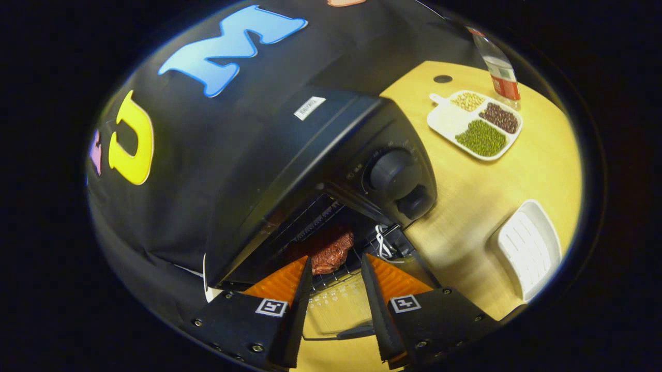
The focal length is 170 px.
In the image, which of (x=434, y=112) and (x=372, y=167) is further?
(x=434, y=112)

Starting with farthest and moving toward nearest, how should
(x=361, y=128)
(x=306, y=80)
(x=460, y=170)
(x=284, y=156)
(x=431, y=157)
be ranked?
(x=306, y=80) → (x=431, y=157) → (x=460, y=170) → (x=284, y=156) → (x=361, y=128)

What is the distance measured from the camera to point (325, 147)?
87mm

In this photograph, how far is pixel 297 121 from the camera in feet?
0.456

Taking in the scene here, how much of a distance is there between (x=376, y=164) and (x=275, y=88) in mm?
355

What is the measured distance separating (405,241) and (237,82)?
1.569 feet

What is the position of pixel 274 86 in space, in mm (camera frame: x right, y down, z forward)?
(-132, -271, 296)

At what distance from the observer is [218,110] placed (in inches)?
11.03

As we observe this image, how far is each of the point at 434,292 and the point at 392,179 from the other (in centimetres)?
8.4

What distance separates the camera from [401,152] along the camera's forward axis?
0.098 m

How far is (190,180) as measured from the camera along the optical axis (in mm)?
337

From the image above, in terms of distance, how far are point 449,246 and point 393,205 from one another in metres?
0.121

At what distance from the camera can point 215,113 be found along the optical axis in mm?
281

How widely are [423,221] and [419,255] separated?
56mm

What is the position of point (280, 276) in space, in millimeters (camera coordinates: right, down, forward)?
(-37, 72, 100)

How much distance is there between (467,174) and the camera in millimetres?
179

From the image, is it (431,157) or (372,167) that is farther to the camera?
(431,157)

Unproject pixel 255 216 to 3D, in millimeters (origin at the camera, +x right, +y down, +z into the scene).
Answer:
(-57, 23, 112)

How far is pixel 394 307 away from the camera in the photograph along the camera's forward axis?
2.25 inches

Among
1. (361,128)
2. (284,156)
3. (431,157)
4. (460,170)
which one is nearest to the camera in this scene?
(361,128)

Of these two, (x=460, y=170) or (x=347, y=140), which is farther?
(x=460, y=170)

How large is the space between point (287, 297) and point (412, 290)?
0.077 meters

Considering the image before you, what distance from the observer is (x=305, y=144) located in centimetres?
10.4
